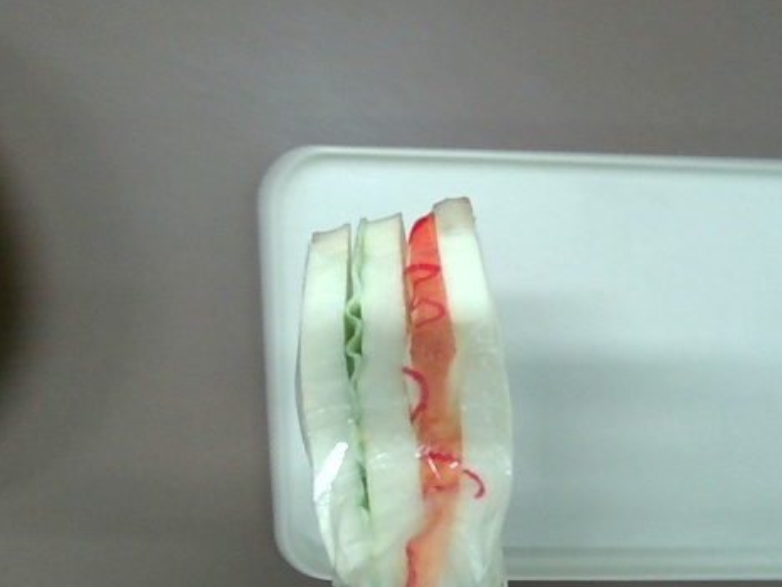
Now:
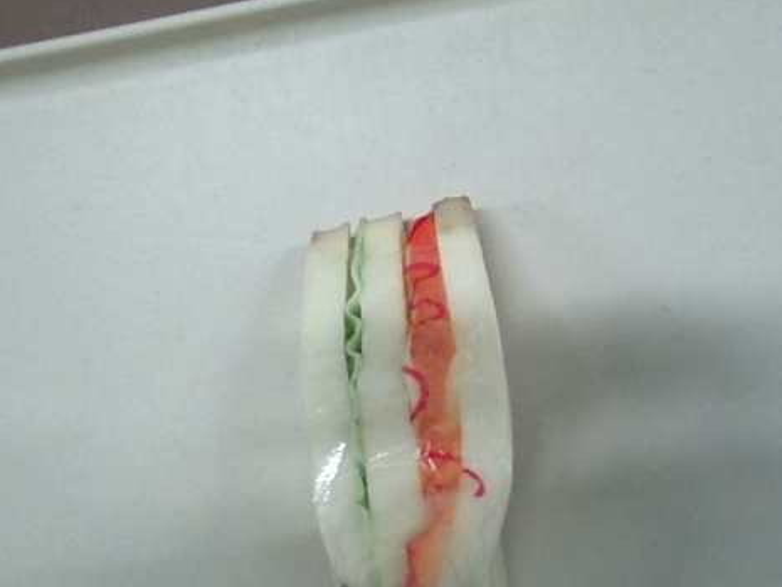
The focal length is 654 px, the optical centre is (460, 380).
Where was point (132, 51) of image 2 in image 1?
[482, 157]
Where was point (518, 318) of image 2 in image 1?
[640, 331]
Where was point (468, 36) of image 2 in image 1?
[650, 188]
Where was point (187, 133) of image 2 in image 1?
[499, 204]
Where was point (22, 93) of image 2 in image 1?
[420, 166]
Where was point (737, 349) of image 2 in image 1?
[743, 368]
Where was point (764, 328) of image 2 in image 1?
[758, 360]
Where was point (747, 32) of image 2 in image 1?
[780, 216]
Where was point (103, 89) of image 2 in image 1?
[462, 173]
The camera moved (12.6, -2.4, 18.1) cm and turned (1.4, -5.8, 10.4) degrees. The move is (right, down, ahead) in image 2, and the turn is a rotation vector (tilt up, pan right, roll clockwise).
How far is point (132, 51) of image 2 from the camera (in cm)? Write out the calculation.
In image 1: (482, 157)
Lens distortion: small
With the camera's turn undone = (482, 157) rotated by (-1.4, 5.8, -10.4) degrees = (509, 167)
Parallax in x = 509 - 132 = 377 px
Pixels from centre = 509 - 460 = 49 px
Depth = (focal length · move right - pixels from centre · move ahead) / parallax = (654 · 12.6 - 49 · 18.1) / 377 = (8240.4 - 886.9) / 377 = 7353.5 / 377 = 19.5 cm
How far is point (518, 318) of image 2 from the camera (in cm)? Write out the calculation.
In image 1: (640, 331)
Lens distortion: small
With the camera's turn undone = (640, 331) rotated by (-1.4, 5.8, -10.4) degrees = (702, 307)
Parallax in x = 702 - 518 = 184 px
Pixels from centre = 702 - 460 = 242 px
Depth = (focal length · move right - pixels from centre · move ahead) / parallax = (654 · 12.6 - 242 · 18.1) / 184 = (8240.4 - 4380.2) / 184 = 3860.2 / 184 = 21.0 cm
